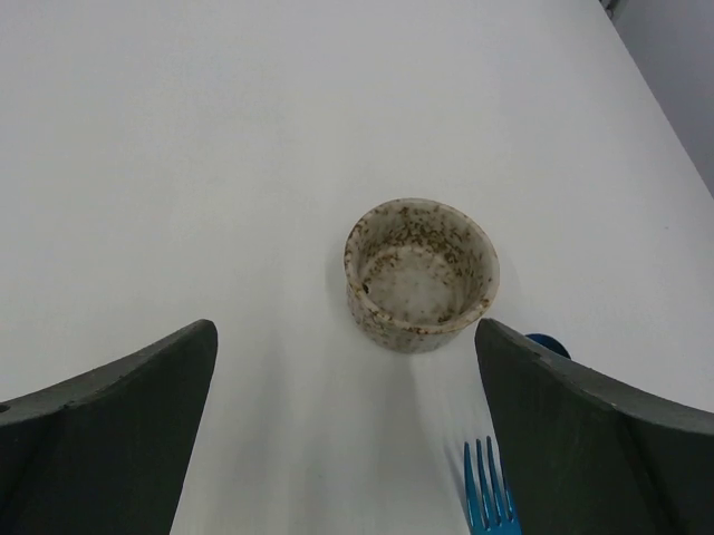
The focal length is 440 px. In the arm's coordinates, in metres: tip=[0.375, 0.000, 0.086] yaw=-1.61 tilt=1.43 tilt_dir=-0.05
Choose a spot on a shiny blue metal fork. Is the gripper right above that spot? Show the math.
Shiny blue metal fork: at (492, 513)
Where the gripper would land: (338, 390)
Offset right in the image ≈ 0.067 m
Offset up in the image ≈ -0.052 m
Image right, in the arm's axes = (cos(yaw), sin(yaw)) = (cos(-1.61), sin(-1.61)) = (-0.039, -0.999)
Image up, in the arm's axes = (-sin(yaw), cos(yaw)) = (0.999, -0.039)
Move = offset right × image right + offset up × image up = 0.067 × (-0.039, -0.999) + (-0.052) × (0.999, -0.039) = (-0.055, -0.065) m
Target = tip + move = (0.375, 0.000) + (-0.055, -0.065) = (0.320, -0.065) m
Length of the move = √((-0.055)² + (-0.065)²) = 0.085 m
Lined up (within 0.02 m)? 0.085 ≥ 0.02, so no
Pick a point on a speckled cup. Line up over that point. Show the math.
Speckled cup: at (420, 261)
Where the gripper would land: (338, 390)
Offset right in the image ≈ 0.043 m
Offset up in the image ≈ 0.071 m
Image right, in the arm's axes = (cos(yaw), sin(yaw)) = (cos(-1.61), sin(-1.61)) = (-0.039, -0.999)
Image up, in the arm's axes = (-sin(yaw), cos(yaw)) = (0.999, -0.039)
Move = offset right × image right + offset up × image up = 0.043 × (-0.039, -0.999) + 0.071 × (0.999, -0.039) = (0.069, -0.046) m
Target = tip + move = (0.375, 0.000) + (0.069, -0.046) = (0.444, -0.046) m
Length of the move = √(0.069² + (-0.046)²) = 0.083 m
Lined up to begin with (within 0.02 m)? 0.083 ≥ 0.02, so no
